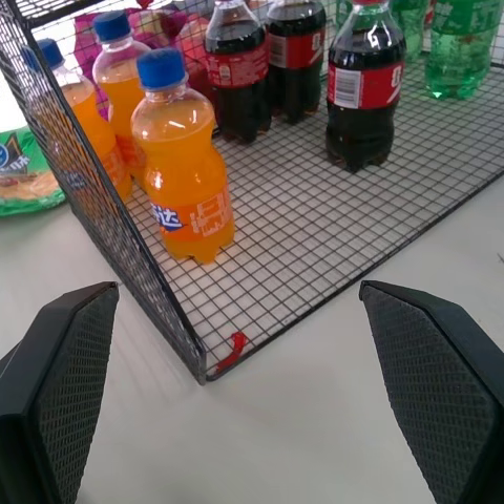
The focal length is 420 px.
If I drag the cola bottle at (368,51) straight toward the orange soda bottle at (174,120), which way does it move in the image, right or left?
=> left
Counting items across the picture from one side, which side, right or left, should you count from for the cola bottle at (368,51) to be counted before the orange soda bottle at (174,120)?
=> right
